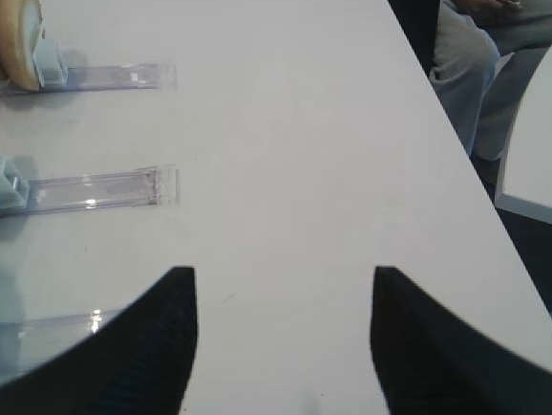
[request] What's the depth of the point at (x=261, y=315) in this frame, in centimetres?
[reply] approximately 33.3 cm
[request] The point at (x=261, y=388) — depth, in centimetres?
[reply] approximately 30.3 cm
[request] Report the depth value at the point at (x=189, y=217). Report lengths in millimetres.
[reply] approximately 381 mm
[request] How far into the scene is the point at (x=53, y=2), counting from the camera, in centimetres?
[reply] approximately 55.5 cm
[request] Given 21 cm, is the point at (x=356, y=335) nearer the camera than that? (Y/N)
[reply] N
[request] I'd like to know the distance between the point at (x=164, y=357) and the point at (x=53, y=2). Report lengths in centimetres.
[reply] approximately 58.6 cm
